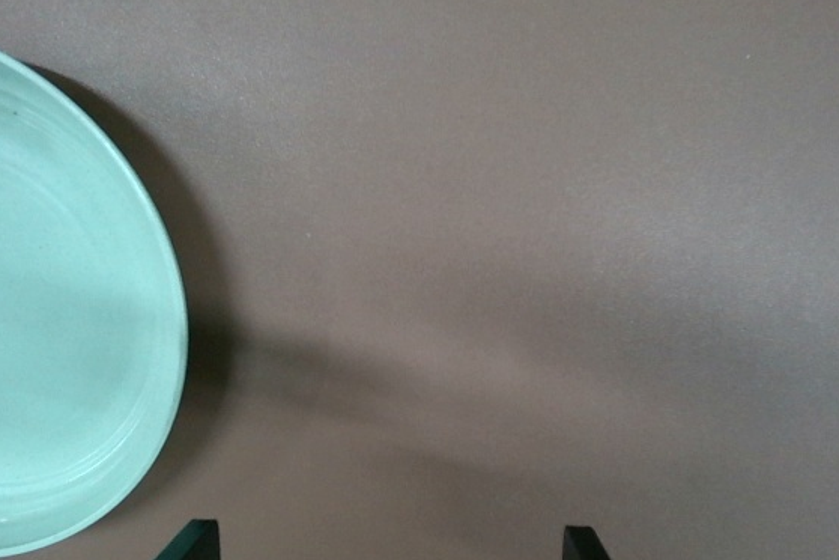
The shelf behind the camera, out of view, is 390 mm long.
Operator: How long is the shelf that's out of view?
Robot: 390 mm
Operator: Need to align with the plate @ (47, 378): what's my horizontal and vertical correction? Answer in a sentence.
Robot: Aiming the tool tip at the plate @ (47, 378) without moving forward requires 5.7 inches to the left and 1.5 inches up.
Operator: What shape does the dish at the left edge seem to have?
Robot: Round
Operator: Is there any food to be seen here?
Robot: No, none
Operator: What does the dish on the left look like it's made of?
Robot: Glazed ceramic or plastic
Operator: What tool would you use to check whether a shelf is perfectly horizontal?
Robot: A spirit level
